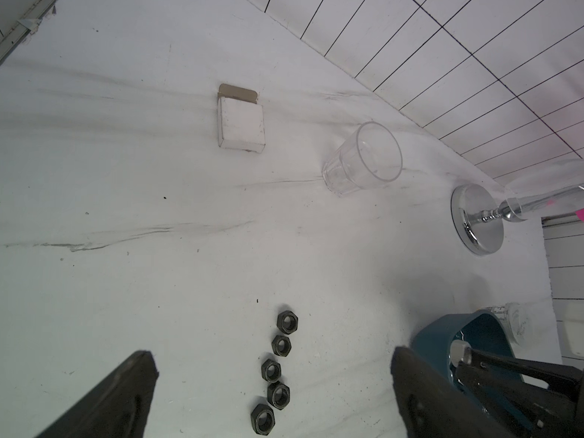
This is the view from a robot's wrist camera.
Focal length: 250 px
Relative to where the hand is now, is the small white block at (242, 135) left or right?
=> left
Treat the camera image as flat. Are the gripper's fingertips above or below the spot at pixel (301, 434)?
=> above
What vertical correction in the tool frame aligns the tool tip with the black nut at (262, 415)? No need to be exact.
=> 23 cm down
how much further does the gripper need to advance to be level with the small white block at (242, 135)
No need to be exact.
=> 29 cm
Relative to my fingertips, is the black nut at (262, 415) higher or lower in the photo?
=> lower
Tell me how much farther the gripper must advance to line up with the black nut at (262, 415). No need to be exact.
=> 10 cm
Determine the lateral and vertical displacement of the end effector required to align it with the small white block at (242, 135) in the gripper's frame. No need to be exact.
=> 3 cm left, then 3 cm up
